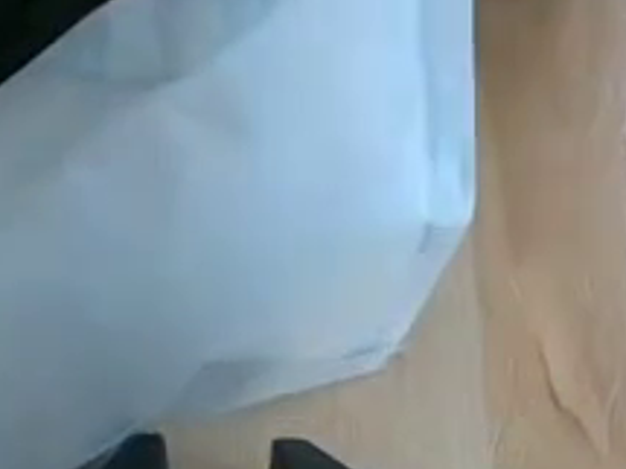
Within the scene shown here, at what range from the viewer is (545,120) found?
0.139m

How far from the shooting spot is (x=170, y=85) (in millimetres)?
90

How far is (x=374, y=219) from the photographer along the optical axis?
0.099 metres

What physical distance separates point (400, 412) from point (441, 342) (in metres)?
0.011

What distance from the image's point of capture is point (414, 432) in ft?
0.378

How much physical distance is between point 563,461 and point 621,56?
61mm

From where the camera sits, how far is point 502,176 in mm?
133

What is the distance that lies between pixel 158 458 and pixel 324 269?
26 mm

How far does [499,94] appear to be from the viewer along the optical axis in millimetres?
138

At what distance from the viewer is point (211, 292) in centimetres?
9.5

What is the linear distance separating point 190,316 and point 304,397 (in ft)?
0.073

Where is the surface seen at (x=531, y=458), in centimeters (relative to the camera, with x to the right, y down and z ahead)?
(2.6, 2.7, 12.0)

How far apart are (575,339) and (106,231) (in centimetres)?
6.6

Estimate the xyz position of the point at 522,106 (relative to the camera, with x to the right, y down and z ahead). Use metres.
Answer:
(0.028, -0.017, 0.139)

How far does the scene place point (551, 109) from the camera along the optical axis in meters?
0.140

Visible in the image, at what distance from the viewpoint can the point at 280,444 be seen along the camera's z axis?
0.104 metres

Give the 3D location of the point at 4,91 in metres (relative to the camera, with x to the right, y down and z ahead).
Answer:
(-0.032, -0.015, 0.096)
